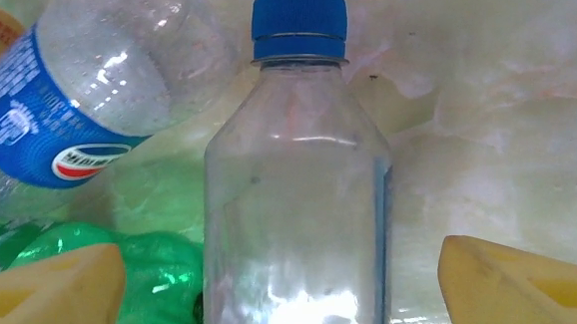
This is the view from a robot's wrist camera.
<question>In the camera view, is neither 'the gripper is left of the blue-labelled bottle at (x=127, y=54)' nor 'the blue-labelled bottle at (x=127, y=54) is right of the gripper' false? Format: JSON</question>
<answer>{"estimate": "no"}</answer>
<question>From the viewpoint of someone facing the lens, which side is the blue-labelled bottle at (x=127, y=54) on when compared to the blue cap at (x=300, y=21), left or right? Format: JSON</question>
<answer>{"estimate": "right"}</answer>
